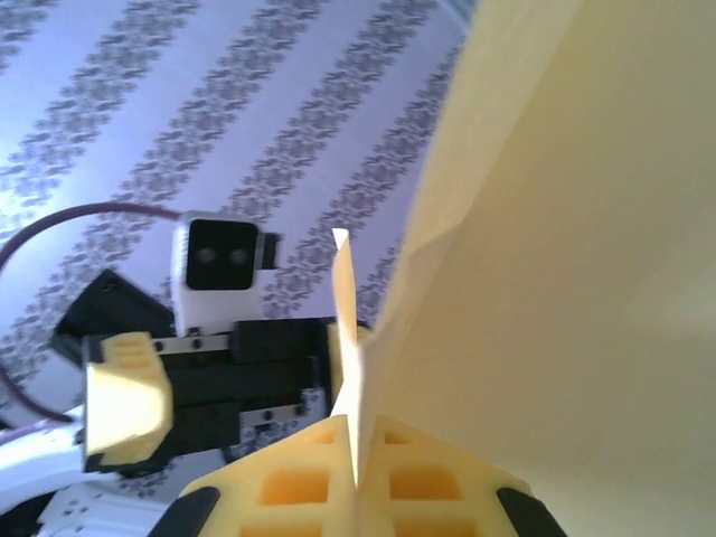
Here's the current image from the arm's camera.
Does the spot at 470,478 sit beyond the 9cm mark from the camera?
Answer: no
